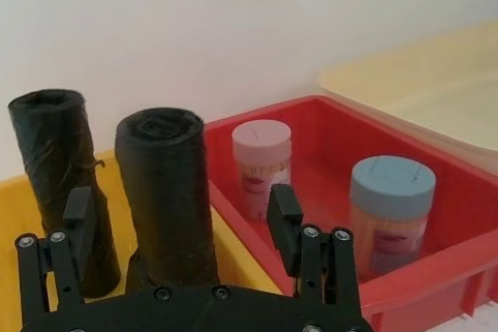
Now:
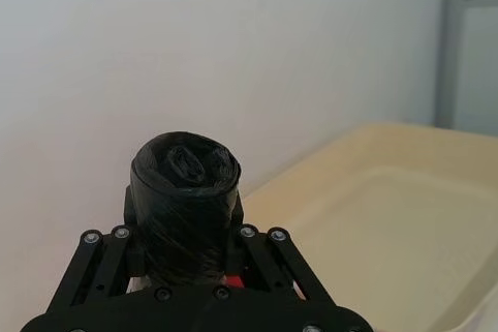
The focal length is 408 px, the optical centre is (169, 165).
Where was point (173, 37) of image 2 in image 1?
out of view
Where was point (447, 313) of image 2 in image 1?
out of view
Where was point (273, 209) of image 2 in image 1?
[380, 87]
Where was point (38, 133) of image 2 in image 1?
out of view
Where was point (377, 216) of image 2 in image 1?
out of view
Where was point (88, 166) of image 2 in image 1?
out of view
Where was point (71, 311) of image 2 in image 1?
on the gripper
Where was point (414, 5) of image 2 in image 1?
out of view
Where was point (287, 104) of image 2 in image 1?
out of view
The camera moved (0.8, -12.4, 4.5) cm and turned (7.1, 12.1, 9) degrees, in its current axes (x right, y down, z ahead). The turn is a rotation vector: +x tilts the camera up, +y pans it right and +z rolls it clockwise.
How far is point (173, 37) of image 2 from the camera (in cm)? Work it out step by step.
In image 1: out of view, so can't triangulate
Depth by eye: about 40.7 cm
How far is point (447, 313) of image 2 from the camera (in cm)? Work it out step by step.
In image 1: out of view, so can't triangulate
Depth by eye: about 39.0 cm
